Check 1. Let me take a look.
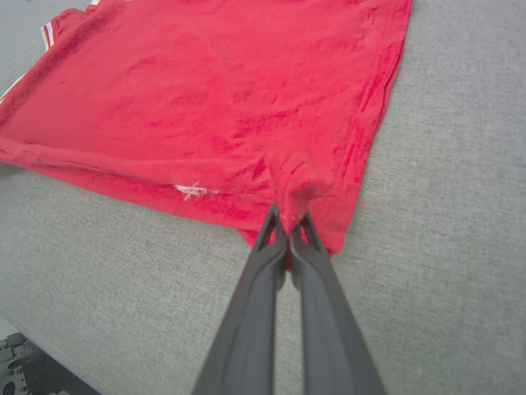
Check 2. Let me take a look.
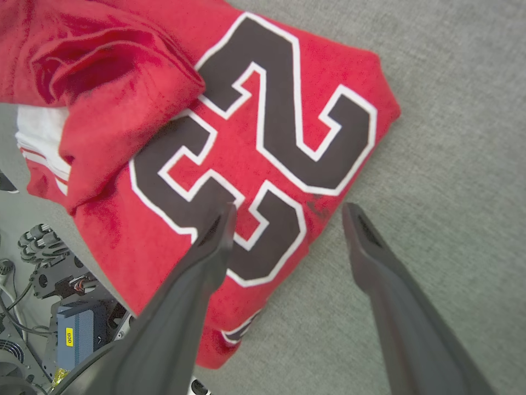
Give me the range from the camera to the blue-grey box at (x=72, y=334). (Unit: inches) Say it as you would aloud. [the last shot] Nineteen inches.
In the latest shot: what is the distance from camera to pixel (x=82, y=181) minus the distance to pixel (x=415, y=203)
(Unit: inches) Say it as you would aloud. One inch.
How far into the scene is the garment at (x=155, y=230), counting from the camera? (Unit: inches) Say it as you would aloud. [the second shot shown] Five inches.
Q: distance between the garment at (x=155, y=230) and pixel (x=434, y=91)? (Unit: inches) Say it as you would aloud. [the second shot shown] Six inches.
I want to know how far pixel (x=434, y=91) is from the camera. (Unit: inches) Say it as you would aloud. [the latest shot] Four inches.
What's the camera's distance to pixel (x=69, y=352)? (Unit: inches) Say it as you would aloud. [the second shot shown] Nineteen inches.
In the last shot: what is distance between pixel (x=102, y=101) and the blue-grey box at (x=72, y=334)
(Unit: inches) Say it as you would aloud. Twenty inches.
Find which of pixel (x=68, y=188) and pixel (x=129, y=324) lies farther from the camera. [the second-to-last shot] Pixel (x=68, y=188).
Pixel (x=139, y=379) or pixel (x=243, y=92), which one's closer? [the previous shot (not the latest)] Pixel (x=139, y=379).
